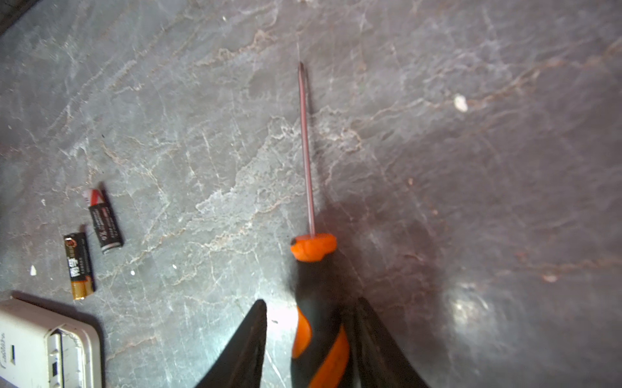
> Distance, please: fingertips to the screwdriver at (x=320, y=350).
It's 0.6 in.
